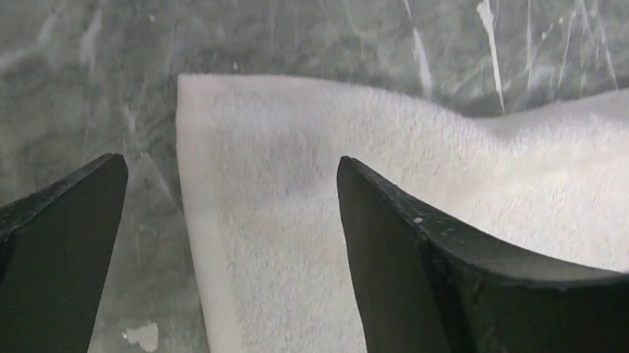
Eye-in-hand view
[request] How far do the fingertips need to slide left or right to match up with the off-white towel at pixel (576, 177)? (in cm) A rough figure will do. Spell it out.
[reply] Right: seventeen centimetres.
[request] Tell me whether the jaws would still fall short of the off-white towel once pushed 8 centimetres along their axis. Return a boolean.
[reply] False
